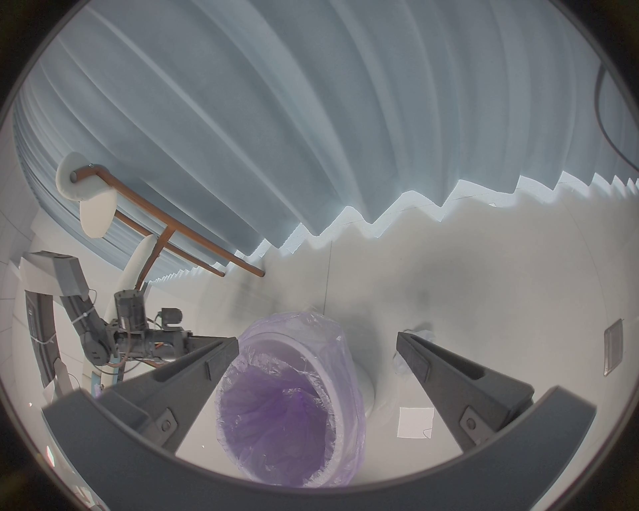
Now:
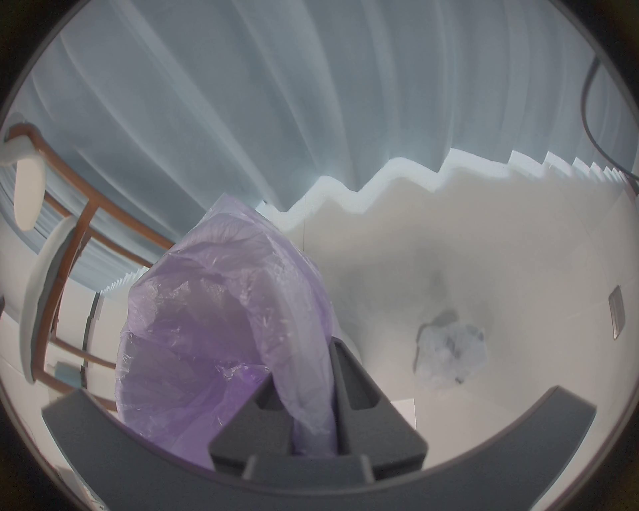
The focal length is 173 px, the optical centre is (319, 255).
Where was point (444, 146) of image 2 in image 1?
[447, 183]
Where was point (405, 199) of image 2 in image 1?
[411, 229]
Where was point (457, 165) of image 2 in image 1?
[464, 195]
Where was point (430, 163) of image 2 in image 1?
[434, 200]
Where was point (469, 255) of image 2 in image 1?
[454, 281]
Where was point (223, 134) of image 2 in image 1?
[269, 183]
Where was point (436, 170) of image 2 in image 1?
[440, 205]
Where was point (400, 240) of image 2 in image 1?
[400, 265]
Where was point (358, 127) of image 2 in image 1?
[369, 177]
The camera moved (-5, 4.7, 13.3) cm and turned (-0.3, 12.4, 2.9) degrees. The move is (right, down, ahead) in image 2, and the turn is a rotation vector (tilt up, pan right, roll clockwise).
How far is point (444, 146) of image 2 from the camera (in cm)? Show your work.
In image 1: (447, 183)
Lens distortion: too large to triangulate
Depth by eye ≈ 30.5 cm
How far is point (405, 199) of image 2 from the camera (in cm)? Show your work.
In image 1: (411, 229)
Lens distortion: too large to triangulate
Depth by eye ≈ 38.3 cm
